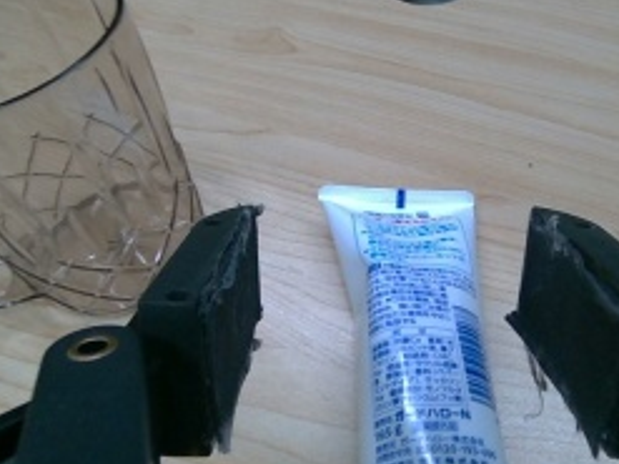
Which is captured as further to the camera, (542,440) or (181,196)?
(181,196)

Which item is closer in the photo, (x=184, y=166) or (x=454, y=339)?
(x=454, y=339)

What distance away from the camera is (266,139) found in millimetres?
260

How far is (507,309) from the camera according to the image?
19.2 cm

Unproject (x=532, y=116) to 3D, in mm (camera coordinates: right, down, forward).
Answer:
(105, -54, 248)

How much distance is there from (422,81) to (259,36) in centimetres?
10.0

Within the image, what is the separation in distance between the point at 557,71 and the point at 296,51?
5.39 inches

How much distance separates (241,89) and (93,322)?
139 millimetres

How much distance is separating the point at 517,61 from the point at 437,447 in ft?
0.701

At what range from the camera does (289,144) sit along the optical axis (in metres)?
0.256

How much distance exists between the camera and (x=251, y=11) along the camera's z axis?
32.9cm

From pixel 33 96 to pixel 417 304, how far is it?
0.114m

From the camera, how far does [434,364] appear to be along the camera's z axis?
0.146m

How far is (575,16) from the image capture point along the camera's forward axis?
0.954ft

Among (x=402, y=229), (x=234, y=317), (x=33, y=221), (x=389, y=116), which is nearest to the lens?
(x=234, y=317)

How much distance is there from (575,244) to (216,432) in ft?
0.206

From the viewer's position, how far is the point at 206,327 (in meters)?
0.074

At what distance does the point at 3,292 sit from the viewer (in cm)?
21.8

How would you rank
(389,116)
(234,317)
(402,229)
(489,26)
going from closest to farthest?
(234,317) < (402,229) < (389,116) < (489,26)

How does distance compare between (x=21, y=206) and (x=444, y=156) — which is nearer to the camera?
(x=21, y=206)

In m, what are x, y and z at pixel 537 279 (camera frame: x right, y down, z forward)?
(0.041, 0.009, 0.096)

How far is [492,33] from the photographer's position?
29.0 cm

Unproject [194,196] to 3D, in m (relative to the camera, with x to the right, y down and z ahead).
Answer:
(-0.044, -0.014, 0.216)
